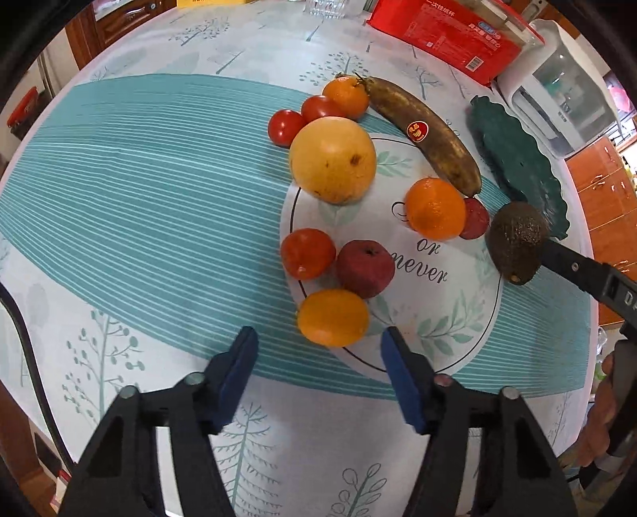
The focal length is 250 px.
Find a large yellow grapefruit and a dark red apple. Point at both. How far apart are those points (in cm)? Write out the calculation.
Large yellow grapefruit: pixel (333, 155), depth ≈ 11.8 cm
Dark red apple: pixel (366, 268), depth ≈ 12.5 cm
Offset in the image plane ≈ 6.1 cm
Depth offset = 12.5 - 11.8 = 0.7 cm
Distance = sqrt(offset in the image plane^2 + depth offset^2) = sqrt(6.1^2 + 0.7^2) = 6.1 cm
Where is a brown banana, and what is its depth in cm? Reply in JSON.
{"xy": [443, 149], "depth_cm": 16.6}
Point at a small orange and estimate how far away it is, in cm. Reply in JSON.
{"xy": [434, 207], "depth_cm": 14.2}
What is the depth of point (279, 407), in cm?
12.4
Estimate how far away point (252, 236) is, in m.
0.144
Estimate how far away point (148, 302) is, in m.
0.121
